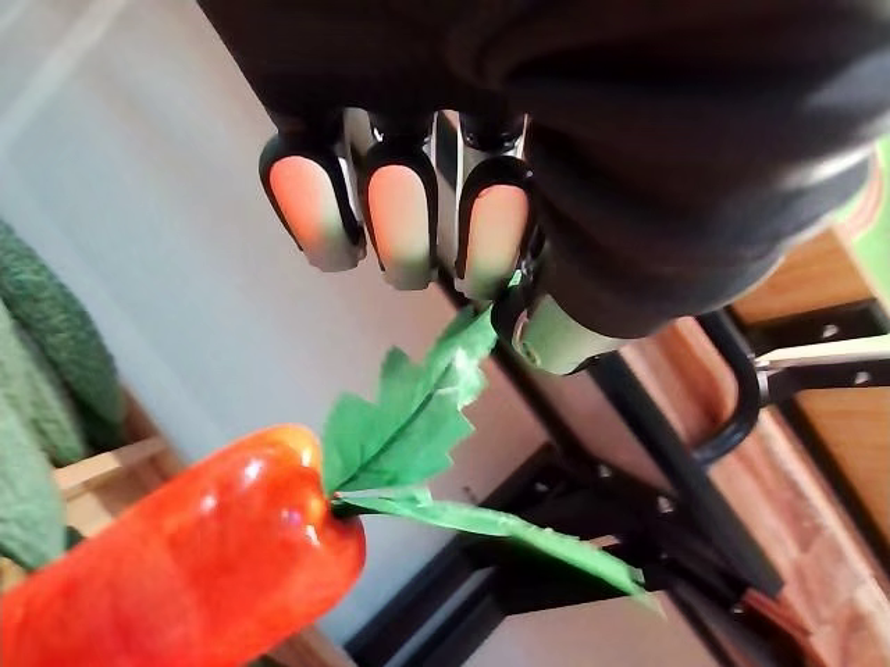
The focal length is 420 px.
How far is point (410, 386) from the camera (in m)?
0.126
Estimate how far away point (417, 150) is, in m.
0.103
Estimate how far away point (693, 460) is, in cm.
25.6
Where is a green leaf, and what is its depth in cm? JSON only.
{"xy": [397, 441], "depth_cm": 12.1}
